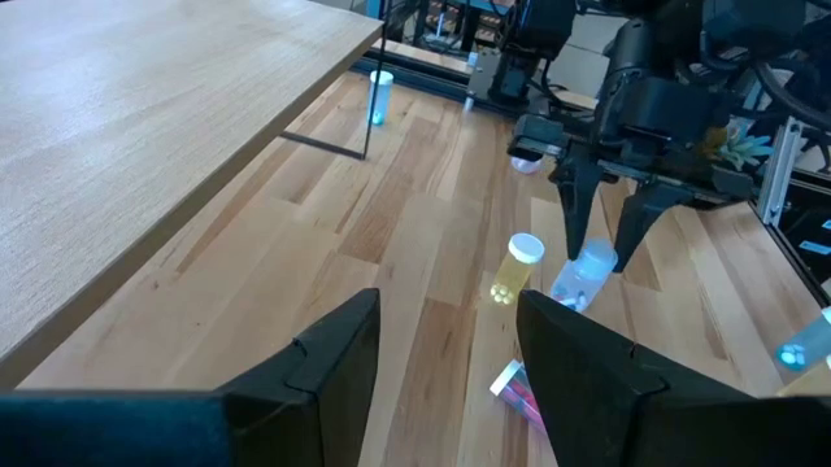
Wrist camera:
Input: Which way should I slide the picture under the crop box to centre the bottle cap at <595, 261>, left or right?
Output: left
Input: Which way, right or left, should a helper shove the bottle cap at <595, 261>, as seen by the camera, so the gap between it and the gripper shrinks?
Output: left
